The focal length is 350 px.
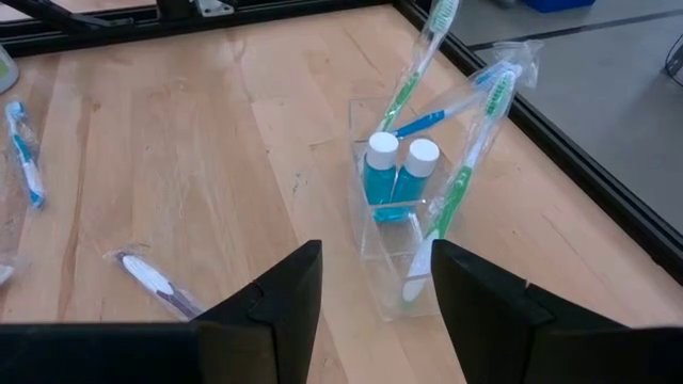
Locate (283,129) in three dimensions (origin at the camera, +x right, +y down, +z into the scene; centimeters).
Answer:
(-7.1, -7.5, 40.7)

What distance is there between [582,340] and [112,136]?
46.5 centimetres

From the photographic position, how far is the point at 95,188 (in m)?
0.346

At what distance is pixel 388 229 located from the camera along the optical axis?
32.3cm

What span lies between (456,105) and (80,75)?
498 millimetres

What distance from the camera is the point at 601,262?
30.7cm

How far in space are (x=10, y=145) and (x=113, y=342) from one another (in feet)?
1.617

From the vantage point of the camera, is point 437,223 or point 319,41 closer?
point 437,223

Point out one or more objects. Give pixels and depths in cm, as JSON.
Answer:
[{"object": "station", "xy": [400, 208], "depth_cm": 29.1}]

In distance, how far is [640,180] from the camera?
4.869ft

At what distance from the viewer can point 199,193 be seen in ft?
1.133

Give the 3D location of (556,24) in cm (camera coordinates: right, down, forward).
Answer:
(148.5, -118.0, 238.1)

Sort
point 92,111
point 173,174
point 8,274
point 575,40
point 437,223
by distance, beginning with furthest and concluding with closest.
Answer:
point 575,40 > point 92,111 > point 173,174 > point 8,274 > point 437,223

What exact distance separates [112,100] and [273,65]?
8.34 inches

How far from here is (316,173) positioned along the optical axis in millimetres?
367

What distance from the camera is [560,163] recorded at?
377 mm

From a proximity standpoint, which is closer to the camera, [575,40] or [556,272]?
[556,272]

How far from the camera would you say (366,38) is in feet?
1.789
